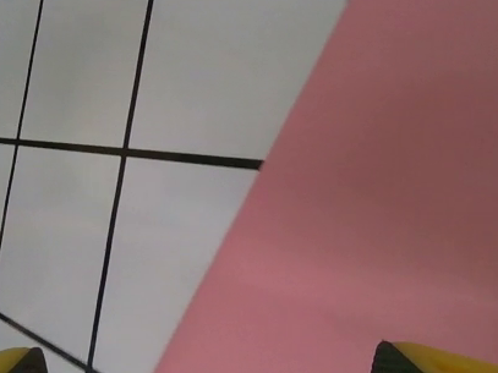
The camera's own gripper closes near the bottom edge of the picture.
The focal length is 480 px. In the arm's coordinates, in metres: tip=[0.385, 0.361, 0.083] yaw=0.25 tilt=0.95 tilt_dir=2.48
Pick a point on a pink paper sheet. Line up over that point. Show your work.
Pink paper sheet: at (415, 210)
Where the gripper would land: (355, 347)
Error right in the picture: about 0.022 m
Error up in the picture: about 0.037 m
Picture right, in the arm's axes = (cos(yaw), sin(yaw)) = (cos(0.25), sin(0.25)) = (0.969, 0.247)
Picture up, in the arm's axes = (-sin(yaw), cos(yaw)) = (-0.247, 0.969)
Move = error right * picture right + error up * picture up = 0.022 * (0.969, 0.247) + 0.037 * (-0.247, 0.969) = (0.012, 0.041) m
Target = tip + move = (0.385, 0.361) + (0.012, 0.041) = (0.397, 0.402) m
Distance to move = sqrt(0.012^2 + 0.041^2) = 0.043 m
Lined up before moving (within 0.02 m)? 0.043 >= 0.02, so no
